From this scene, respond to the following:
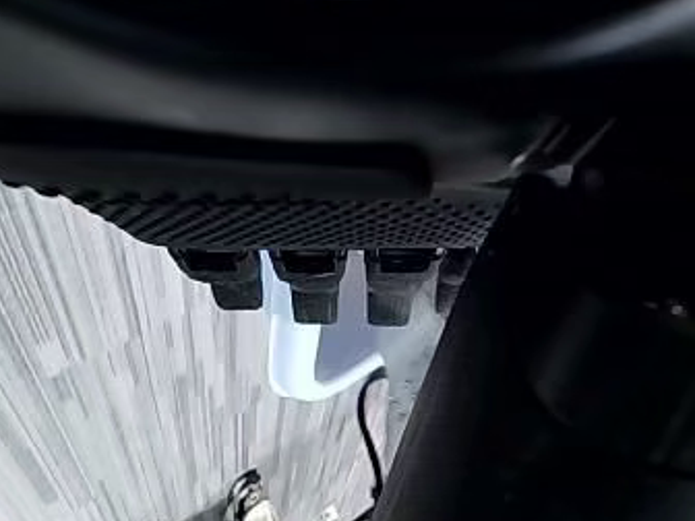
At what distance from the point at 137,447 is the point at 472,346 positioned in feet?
4.07

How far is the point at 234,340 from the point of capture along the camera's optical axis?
1174 mm

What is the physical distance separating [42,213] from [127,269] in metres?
0.16

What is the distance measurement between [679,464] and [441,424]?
2.2 centimetres

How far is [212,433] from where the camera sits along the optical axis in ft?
4.37

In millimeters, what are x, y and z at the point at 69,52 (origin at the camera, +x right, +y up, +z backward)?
(-21, 15, -52)

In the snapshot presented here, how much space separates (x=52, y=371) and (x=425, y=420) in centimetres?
97.2

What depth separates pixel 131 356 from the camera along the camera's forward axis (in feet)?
3.32

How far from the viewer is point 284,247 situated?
8.6 cm

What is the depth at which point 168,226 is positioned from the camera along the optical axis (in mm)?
81

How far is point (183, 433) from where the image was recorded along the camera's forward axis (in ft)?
4.12

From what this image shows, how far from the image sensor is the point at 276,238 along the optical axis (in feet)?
0.27

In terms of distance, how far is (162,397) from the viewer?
1.14 m

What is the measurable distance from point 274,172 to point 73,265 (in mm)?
851

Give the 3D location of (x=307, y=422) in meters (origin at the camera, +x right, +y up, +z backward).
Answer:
(-0.113, -0.432, -1.622)

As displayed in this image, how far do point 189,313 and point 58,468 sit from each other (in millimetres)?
362

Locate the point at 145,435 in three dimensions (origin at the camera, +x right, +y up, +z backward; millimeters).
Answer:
(-389, -333, -1166)

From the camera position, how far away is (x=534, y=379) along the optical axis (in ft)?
0.18
